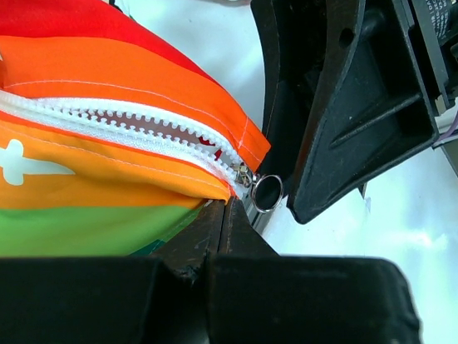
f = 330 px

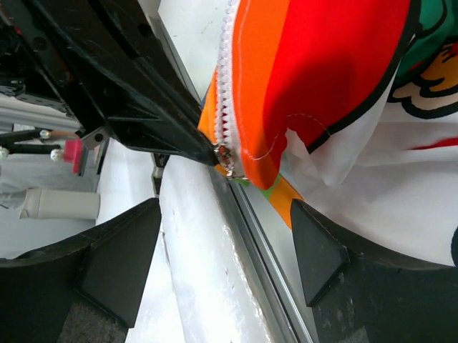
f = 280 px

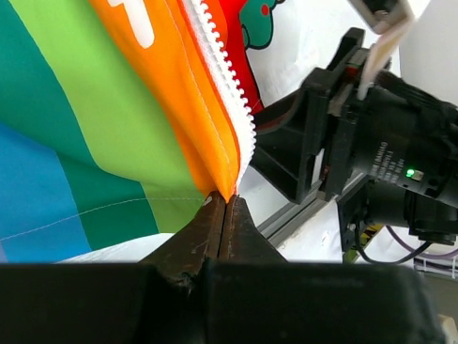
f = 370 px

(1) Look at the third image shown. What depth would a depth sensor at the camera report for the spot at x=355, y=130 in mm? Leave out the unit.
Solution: 216
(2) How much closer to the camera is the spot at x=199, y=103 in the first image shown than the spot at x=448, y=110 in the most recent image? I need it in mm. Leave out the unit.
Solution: 76
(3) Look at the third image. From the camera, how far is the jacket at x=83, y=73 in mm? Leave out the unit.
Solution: 159
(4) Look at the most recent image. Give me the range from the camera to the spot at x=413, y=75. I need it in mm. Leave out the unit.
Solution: 712
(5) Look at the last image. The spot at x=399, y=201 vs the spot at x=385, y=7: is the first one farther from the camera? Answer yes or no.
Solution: Yes
